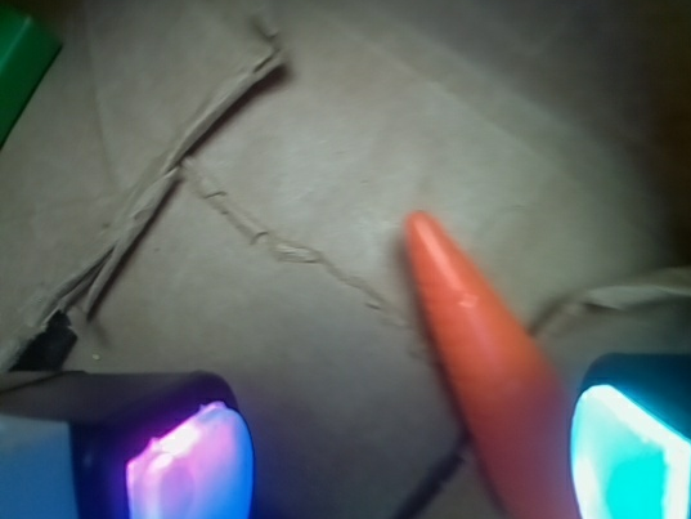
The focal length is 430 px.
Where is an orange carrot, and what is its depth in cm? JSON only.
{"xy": [512, 401], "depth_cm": 9.7}
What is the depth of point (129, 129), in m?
0.11
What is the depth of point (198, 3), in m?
0.11
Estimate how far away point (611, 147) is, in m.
0.12
